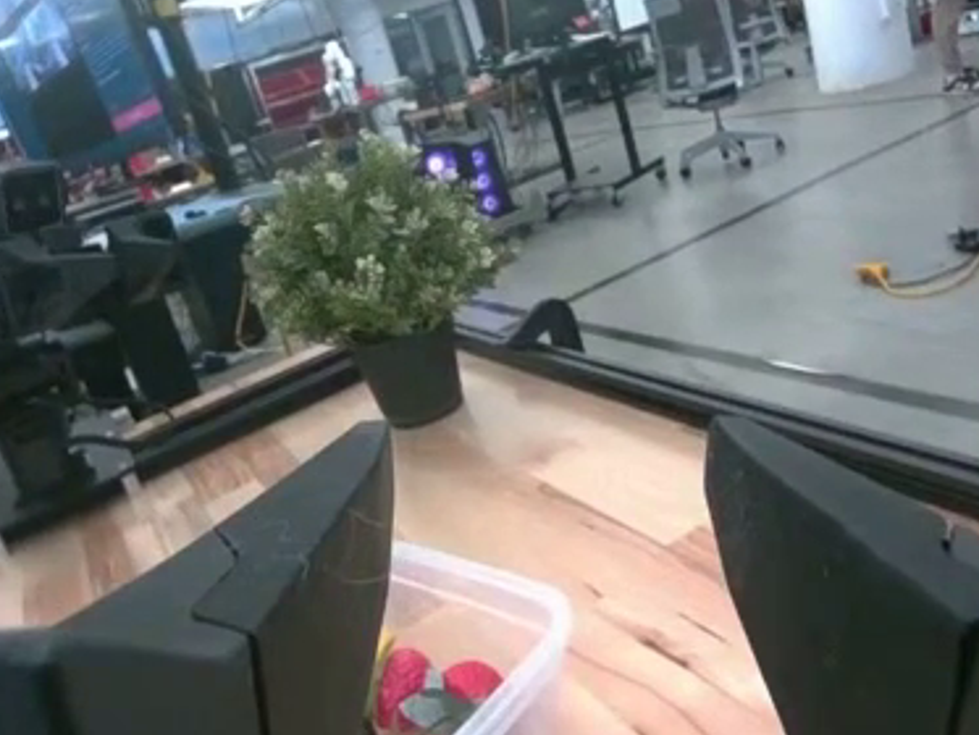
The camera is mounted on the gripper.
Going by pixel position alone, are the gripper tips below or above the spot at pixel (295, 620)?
In the 2D image, the gripper tips are above the spot at pixel (295, 620).
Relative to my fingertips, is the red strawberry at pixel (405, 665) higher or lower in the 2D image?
The red strawberry at pixel (405, 665) is lower in the 2D image.
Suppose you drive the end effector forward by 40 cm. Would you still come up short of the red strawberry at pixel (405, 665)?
no
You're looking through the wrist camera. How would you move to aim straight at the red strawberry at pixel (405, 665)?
3.8 cm left and 20.7 cm down, then it's aligned.
